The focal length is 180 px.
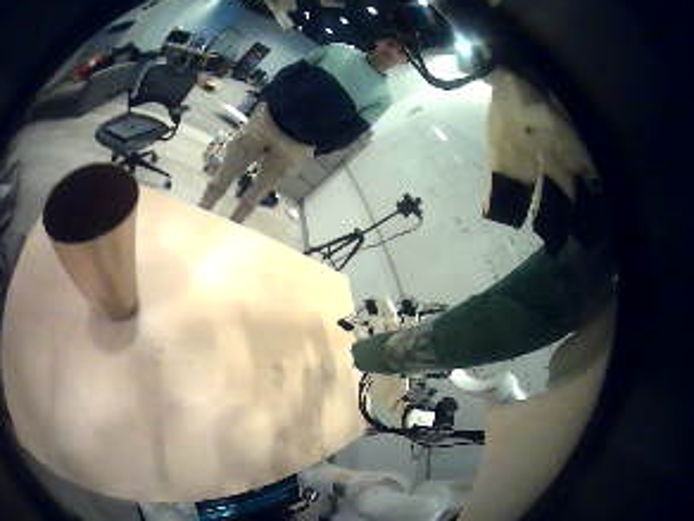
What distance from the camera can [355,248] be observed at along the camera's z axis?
109.2 centimetres

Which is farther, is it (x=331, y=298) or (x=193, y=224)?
(x=331, y=298)

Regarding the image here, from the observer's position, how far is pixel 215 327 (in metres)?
0.295

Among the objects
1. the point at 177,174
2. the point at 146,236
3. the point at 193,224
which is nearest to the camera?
the point at 146,236

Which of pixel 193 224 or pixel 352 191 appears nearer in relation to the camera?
pixel 193 224

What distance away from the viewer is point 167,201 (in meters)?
0.311

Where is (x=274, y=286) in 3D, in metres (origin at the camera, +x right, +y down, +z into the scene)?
(-0.220, 0.079, 0.514)

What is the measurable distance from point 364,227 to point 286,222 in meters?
1.027

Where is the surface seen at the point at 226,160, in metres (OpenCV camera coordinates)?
(-0.625, -0.601, 0.796)

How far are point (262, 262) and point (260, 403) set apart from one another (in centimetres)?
40.4

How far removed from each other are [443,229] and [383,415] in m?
1.200

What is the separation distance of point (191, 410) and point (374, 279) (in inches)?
48.02

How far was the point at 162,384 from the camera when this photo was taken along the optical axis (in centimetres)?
14.8

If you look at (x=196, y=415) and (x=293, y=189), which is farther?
(x=293, y=189)

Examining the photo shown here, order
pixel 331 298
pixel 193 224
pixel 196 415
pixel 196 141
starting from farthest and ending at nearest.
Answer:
pixel 196 141 > pixel 331 298 > pixel 193 224 > pixel 196 415

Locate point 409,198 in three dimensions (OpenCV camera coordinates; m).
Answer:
(0.317, -0.302, 0.882)

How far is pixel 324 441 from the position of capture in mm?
374

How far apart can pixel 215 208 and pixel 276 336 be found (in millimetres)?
1412

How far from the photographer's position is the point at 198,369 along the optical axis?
0.220 metres

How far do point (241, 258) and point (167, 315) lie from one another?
0.264 m

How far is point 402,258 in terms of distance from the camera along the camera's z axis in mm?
1211

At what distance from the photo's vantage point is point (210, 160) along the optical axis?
1.313 m

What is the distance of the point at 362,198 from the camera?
1.644 meters
